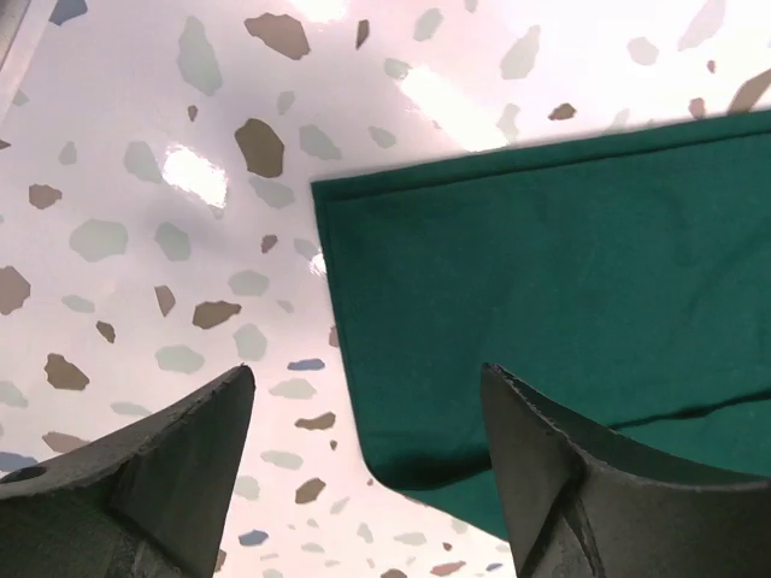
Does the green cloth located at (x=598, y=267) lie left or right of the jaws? right
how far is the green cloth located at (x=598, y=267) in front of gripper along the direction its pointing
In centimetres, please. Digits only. 6.7
